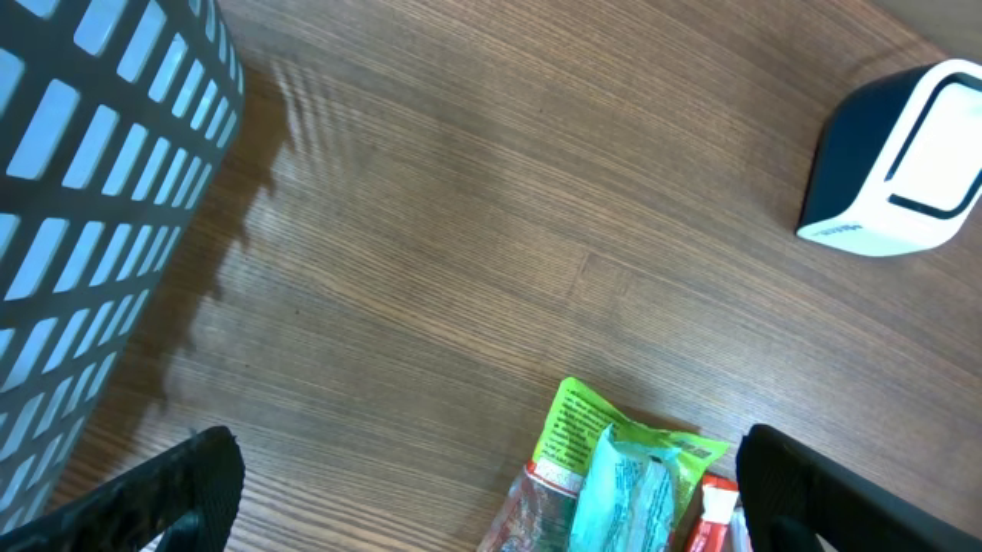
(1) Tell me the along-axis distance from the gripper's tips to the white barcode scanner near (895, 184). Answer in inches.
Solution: 9.7 in.
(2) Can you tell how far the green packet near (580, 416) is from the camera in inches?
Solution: 13.2 in.
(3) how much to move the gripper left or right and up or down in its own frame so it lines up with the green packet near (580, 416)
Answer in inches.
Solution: Right by 2.3 in, then down by 6.3 in.
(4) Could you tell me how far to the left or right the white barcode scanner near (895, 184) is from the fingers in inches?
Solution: Right by 10.4 in.
